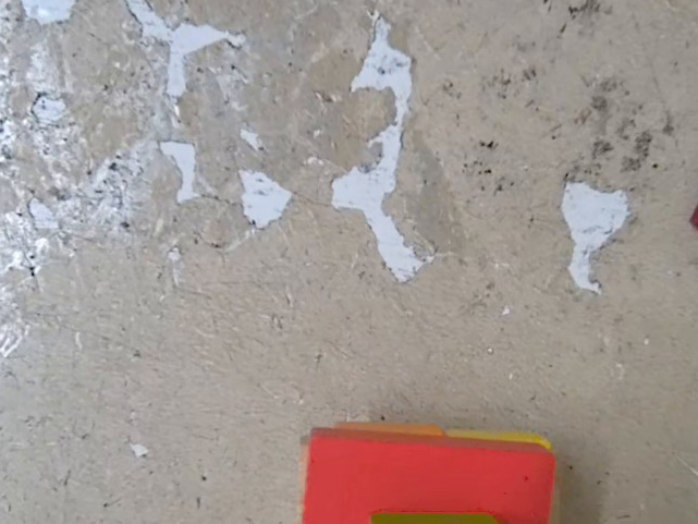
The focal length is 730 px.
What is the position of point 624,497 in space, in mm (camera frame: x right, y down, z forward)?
(86, 69, 215)

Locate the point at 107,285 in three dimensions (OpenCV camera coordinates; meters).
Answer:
(-0.066, 0.008, 0.213)

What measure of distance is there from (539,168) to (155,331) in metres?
0.120

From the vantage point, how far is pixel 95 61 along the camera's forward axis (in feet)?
0.709

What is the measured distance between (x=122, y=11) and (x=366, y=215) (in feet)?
0.273

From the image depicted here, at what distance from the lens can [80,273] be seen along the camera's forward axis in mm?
212

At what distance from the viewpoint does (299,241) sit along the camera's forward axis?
0.707ft

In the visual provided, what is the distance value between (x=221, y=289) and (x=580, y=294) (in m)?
0.106

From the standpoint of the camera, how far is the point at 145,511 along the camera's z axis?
0.209 meters

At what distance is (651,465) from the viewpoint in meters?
0.216

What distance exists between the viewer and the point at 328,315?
8.45 inches

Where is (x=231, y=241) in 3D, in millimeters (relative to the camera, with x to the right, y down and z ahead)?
(-32, -4, 215)

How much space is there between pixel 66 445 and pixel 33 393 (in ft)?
0.052

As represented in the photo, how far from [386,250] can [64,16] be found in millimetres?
104

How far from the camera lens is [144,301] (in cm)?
21.3

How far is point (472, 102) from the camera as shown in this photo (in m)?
0.220

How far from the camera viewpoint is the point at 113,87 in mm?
216

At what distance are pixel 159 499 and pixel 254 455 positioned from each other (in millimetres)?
29
